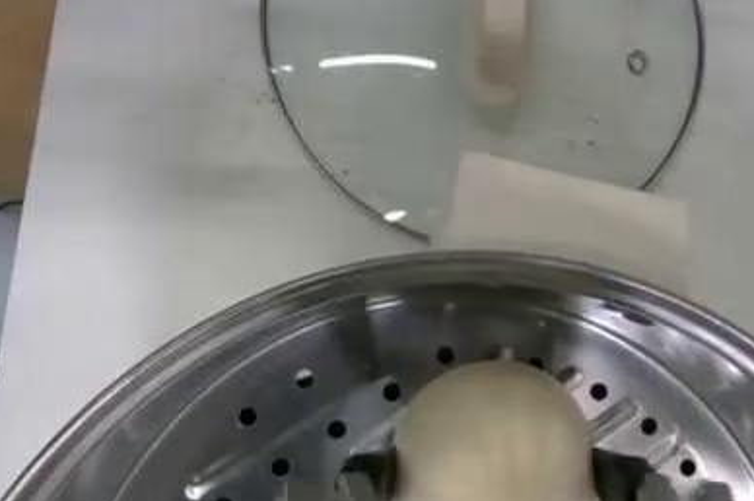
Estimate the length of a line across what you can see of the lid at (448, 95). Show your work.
Physical size ≈ 26.9 cm
Opposite edges: (278, 95), (696, 95)
Apparent size = 696 − 278 = 418 px
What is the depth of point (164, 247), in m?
0.376
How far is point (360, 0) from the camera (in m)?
0.398
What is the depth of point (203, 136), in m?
0.384
